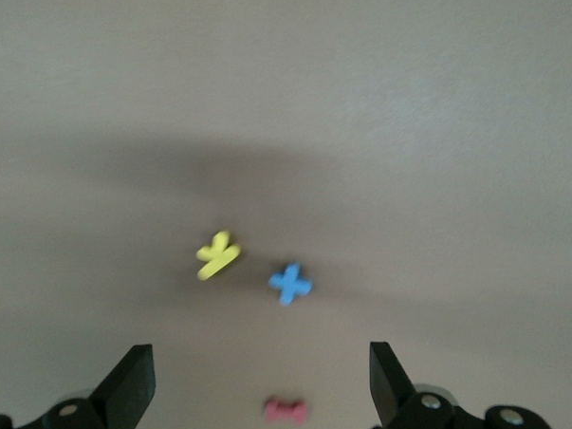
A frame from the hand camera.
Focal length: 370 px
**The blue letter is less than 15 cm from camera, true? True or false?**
False.

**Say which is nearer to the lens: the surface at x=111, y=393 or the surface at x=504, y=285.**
The surface at x=111, y=393.

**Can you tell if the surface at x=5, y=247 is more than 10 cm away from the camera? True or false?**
True.

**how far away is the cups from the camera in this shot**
Not in view.

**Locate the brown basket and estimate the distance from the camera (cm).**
Brown basket not visible.

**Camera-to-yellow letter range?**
26.5 cm.

